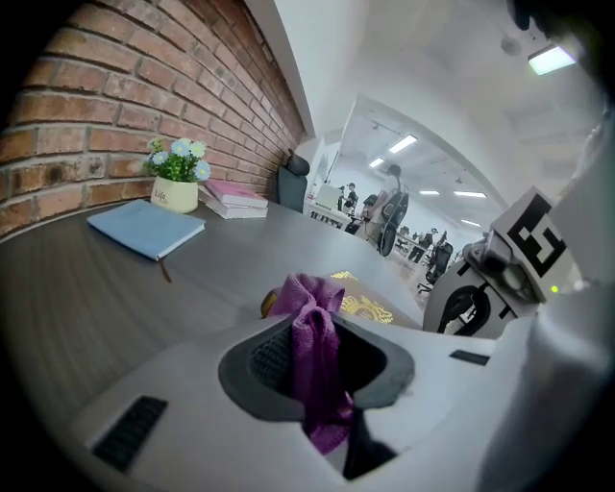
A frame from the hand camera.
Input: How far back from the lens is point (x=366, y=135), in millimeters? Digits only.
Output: 3168
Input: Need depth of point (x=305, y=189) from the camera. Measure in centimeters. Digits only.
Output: 138.0
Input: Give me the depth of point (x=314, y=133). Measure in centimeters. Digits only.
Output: 113.9
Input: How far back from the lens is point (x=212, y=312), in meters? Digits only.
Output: 0.132
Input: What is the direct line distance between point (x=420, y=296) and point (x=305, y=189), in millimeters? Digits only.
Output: 2913
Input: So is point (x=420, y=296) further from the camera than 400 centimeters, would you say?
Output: No.
